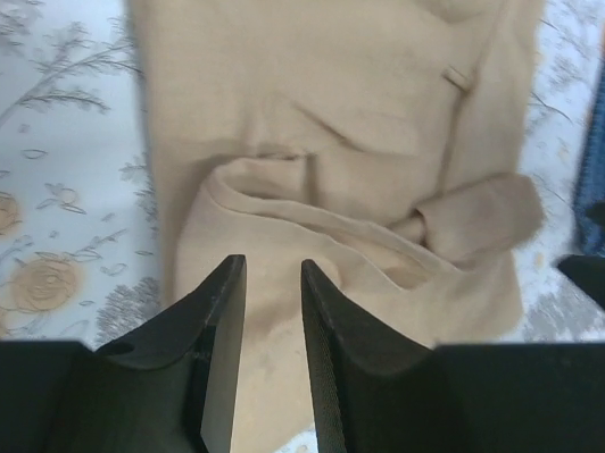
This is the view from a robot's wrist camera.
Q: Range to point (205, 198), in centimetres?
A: Roughly 20.5 cm from the viewpoint.
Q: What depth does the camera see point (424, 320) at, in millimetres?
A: Point (424, 320) sits about 350 mm away.
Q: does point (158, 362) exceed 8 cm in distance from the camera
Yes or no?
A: no
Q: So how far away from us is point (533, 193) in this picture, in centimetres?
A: Around 34.3 cm.
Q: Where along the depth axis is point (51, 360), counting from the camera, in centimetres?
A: 3.2 cm.
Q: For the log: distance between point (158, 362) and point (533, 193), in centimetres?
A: My estimate is 34.4 cm.
